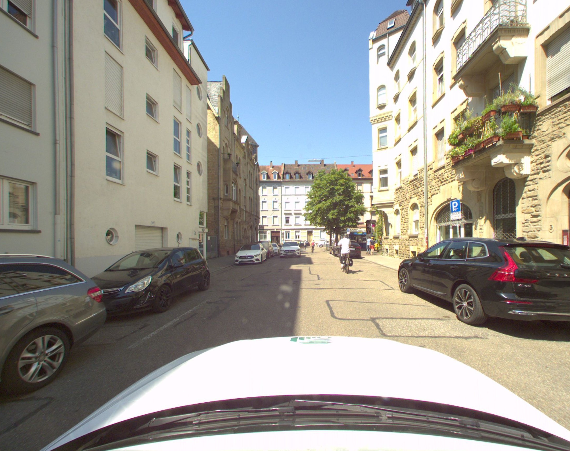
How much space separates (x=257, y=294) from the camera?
7194 millimetres

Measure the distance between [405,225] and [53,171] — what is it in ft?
60.2

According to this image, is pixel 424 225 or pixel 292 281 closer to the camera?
pixel 292 281

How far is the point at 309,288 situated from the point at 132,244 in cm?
874

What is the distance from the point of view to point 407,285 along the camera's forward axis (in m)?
6.95

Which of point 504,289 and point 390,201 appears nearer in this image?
point 504,289

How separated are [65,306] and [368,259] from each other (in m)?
18.6

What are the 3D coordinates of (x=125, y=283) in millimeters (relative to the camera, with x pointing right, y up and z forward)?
(-3265, -1196, 5525)

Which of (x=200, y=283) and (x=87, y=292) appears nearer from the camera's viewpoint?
(x=87, y=292)

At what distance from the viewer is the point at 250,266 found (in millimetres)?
15617

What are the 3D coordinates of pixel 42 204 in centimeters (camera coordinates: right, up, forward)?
(-709, 58, 823)

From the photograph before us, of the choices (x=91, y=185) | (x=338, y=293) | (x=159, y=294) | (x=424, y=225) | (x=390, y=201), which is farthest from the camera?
(x=390, y=201)

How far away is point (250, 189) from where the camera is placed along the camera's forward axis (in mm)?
36726

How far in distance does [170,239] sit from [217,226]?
866 cm

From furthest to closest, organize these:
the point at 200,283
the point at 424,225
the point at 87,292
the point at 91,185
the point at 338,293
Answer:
1. the point at 424,225
2. the point at 91,185
3. the point at 200,283
4. the point at 338,293
5. the point at 87,292

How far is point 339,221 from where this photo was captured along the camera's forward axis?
31845 mm

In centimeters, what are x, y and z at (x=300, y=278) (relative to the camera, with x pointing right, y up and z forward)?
(67, -210, 1002)

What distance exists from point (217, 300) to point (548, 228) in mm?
9763

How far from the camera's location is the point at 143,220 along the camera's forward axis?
42.2 feet

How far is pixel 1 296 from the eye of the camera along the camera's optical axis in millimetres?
2784

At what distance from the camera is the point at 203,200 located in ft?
66.1

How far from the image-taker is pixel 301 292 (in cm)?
720

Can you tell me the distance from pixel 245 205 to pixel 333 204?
456 inches
